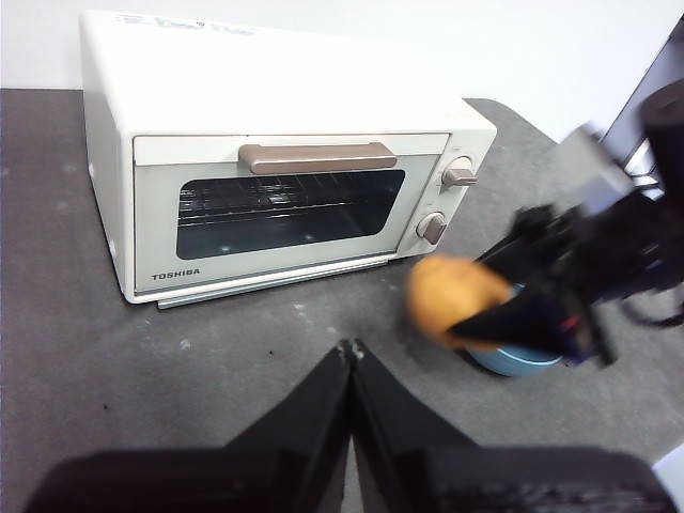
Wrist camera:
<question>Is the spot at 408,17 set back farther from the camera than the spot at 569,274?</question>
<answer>yes</answer>
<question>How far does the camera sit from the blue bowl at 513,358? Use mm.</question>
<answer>481 mm</answer>
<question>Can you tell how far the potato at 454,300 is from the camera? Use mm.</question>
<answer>385 mm</answer>
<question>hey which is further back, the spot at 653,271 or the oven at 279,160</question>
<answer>the oven at 279,160</answer>
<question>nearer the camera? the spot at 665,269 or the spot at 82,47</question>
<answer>the spot at 665,269</answer>
